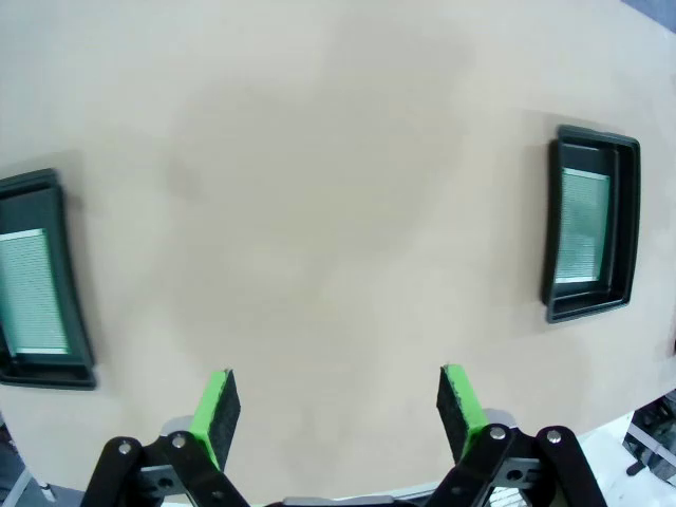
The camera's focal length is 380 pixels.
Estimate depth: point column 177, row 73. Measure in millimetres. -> The camera is 259 mm from point column 177, row 73.
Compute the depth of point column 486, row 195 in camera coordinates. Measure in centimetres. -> Close to 32.4 cm.
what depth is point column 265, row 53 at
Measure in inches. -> 10.6 in.
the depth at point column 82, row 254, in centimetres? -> Somewhere near 27.5 cm.
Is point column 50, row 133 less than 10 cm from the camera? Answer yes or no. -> no
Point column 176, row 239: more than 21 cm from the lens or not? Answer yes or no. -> yes
